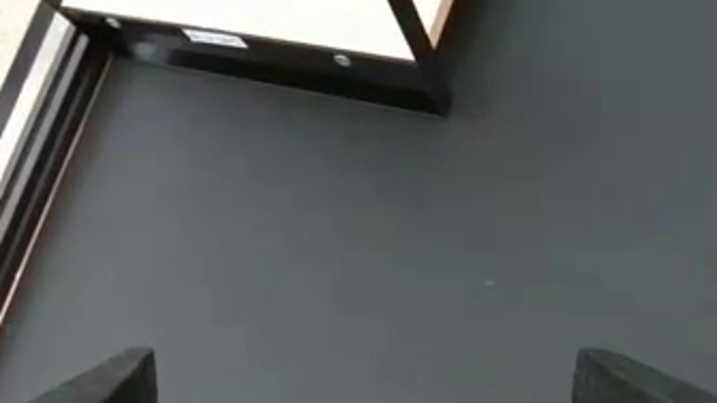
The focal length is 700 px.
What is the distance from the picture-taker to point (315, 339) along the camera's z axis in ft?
0.97

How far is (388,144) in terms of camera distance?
12.51 inches

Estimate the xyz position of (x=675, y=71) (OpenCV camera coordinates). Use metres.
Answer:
(0.124, -0.050, 0.289)

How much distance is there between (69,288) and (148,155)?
0.08 m

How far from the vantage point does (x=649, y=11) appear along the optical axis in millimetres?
301

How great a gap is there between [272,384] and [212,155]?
0.12 metres

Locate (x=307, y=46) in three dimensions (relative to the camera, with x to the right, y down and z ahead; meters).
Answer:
(-0.022, -0.064, 0.294)

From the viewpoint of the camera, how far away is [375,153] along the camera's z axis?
0.32 meters

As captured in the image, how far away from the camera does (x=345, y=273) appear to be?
11.94 inches

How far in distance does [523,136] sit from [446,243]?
5.5cm

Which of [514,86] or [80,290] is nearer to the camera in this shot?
[514,86]

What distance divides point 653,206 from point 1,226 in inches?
12.33

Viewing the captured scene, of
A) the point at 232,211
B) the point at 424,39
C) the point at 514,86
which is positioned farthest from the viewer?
the point at 232,211

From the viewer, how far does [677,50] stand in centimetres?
29.1

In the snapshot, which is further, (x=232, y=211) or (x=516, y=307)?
(x=232, y=211)

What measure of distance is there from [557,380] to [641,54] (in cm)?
13.6

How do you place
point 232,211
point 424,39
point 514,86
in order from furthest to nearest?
point 232,211
point 514,86
point 424,39

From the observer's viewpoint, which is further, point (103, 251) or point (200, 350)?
point (103, 251)

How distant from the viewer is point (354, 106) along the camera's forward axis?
1.082 feet

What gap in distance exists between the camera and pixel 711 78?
0.28m

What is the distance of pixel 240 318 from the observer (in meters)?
0.31

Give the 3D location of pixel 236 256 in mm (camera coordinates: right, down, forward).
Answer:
(-58, 26, 323)

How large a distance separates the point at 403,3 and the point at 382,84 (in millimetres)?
74
